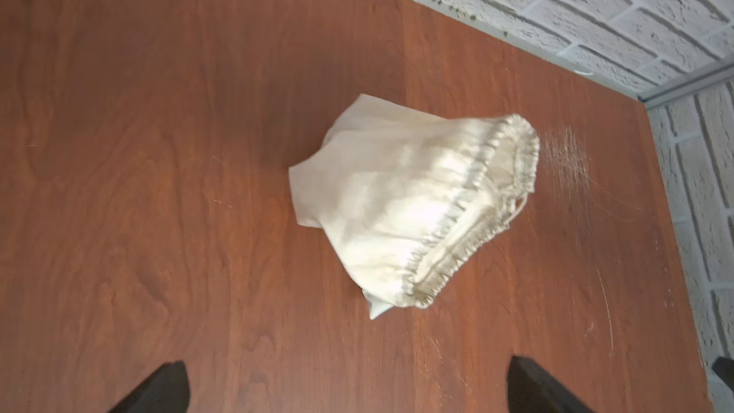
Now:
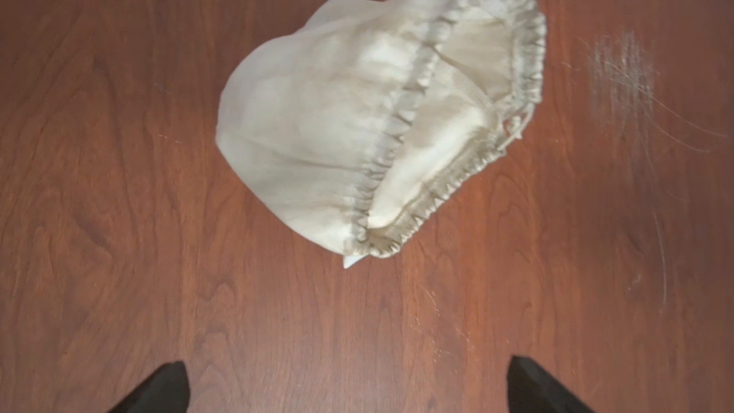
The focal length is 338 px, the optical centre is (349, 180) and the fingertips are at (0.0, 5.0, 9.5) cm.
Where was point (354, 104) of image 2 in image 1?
[428, 196]
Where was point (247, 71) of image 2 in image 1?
[331, 161]
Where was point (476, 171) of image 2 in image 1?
[487, 239]
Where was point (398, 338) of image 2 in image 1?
[410, 384]
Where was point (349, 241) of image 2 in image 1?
[400, 295]
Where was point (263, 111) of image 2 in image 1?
[355, 195]
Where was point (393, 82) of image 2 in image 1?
[455, 182]
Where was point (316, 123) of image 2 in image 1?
[399, 207]
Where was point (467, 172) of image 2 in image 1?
[481, 240]
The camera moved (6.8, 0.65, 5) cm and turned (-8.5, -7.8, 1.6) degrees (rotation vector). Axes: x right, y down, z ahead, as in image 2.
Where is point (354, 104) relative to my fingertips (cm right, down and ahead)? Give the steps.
Same point in image 1: (428, 196)
Lens distortion: small
Without the rotation = (428, 196) rotated by (8.5, 7.8, -1.6) degrees = (479, 142)
Shift in x = 479 − 354 = 125 px
Pixels from centre = 479 − 349 = 130 px
Depth = (focal length × move right − pixels from centre × move ahead) ÷ shift = (338 × 6.8 − 130 × 5) ÷ 125 = (2298.4 − 650) ÷ 125 = 1648.4 ÷ 125 = 13.2 cm
Right of the camera ≈ 0.2 cm
Down from the camera ≈ -2.8 cm
From the fingertips = (right, down, depth) − fingertips = (0.2, -2.8, 13.2) − (0.0, 5.0, 9.5) = (0.2, -7.8, 3.7) cm
Between the fingers? no
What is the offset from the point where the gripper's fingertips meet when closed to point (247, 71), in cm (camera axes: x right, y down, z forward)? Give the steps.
Same point in image 1: (331, 161)
Lens distortion: small
Without the rotation = (331, 161) rotated by (8.5, 7.8, -1.6) degrees = (376, 110)
Shift in x = 376 − 247 = 129 px
Pixels from centre = 376 − 349 = 27 px
Depth = (focal length × move right − pixels from centre × move ahead) ÷ shift = (338 × 6.8 − 27 × 5) ÷ 129 = (2298.4 − 135) ÷ 129 = 2163.4 ÷ 129 = 16.8 cm
Right of the camera ≈ -5.0 cm
Down from the camera ≈ -5.1 cm
From the fingertips = (right, down, depth) − fingertips = (-5.0, -5.1, 16.8) − (0.0, 5.0, 9.5) = (-5.0, -10.1, 7.3) cm
Between the fingers? no
